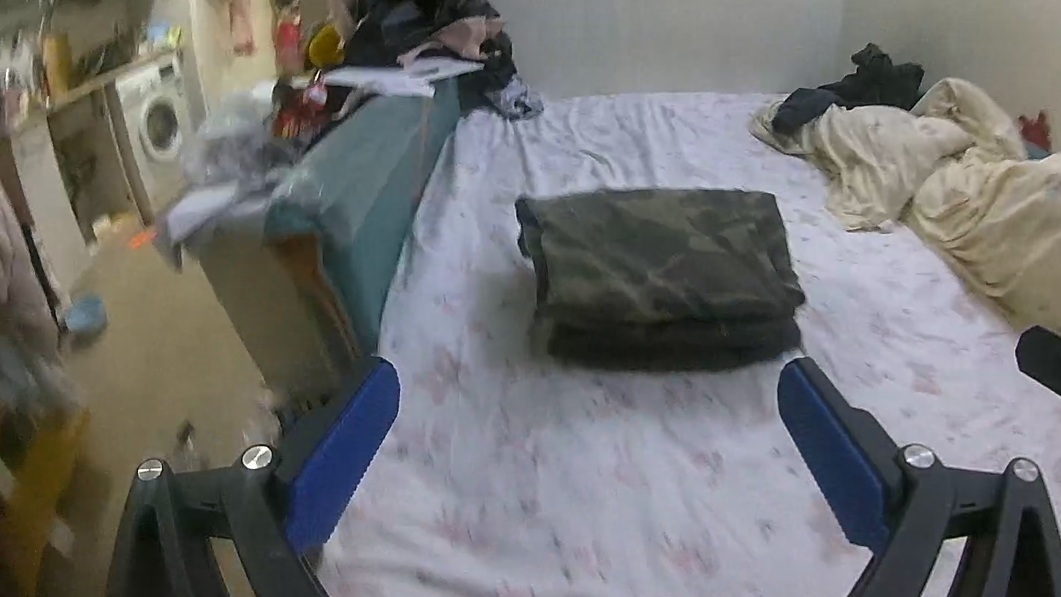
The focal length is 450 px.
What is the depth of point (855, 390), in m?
0.443
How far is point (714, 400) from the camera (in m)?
0.456
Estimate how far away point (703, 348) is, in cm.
51.3
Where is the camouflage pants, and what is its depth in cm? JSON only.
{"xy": [661, 281], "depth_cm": 45.8}
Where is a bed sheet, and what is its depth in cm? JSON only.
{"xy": [584, 493], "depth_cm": 35.7}
